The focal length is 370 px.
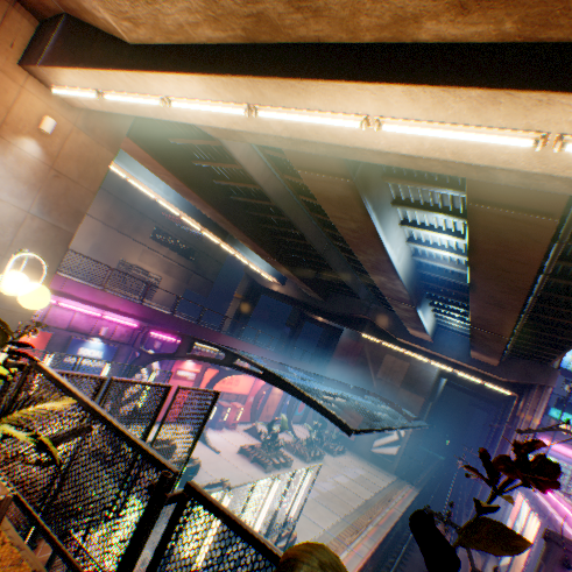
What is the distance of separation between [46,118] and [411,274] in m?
16.7

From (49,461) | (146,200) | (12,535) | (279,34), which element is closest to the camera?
(12,535)

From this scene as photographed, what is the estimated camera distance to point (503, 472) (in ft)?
3.21

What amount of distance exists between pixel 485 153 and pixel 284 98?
10.9 ft

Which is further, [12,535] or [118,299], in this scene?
[118,299]

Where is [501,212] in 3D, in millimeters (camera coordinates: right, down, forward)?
(5431, -1813, 9273)

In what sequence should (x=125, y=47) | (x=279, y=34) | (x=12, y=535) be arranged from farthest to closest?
1. (x=125, y=47)
2. (x=279, y=34)
3. (x=12, y=535)

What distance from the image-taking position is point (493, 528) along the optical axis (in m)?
1.12

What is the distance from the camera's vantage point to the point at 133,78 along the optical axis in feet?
27.5

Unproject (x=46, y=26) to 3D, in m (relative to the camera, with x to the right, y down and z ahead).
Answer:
(-6.29, -6.78, 10.72)

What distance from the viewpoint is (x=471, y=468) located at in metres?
1.11

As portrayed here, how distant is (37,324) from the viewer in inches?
130

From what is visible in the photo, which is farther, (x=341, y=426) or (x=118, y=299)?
(x=118, y=299)

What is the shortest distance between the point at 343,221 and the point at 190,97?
8.19 meters

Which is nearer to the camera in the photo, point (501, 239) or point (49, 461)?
point (49, 461)

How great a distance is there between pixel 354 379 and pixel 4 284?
143 feet

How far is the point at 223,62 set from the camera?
22.5ft

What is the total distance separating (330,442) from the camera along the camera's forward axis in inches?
1459

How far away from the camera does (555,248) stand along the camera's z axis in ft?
34.7

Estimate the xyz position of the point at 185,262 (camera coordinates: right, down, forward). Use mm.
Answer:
(-13104, -2850, 50310)

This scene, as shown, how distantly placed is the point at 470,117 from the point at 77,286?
59.0 feet

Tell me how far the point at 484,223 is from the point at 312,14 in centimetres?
715

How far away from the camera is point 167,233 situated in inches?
1845
